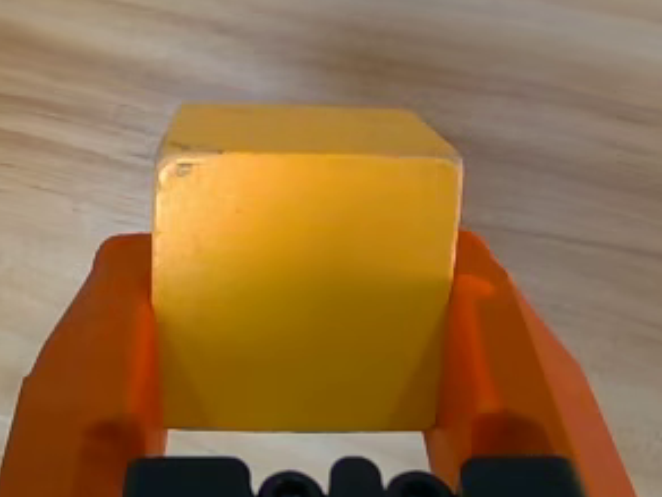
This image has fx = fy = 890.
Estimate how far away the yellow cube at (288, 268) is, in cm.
12.2
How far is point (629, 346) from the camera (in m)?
0.26
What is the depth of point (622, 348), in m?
0.26
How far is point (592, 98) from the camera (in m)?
0.25
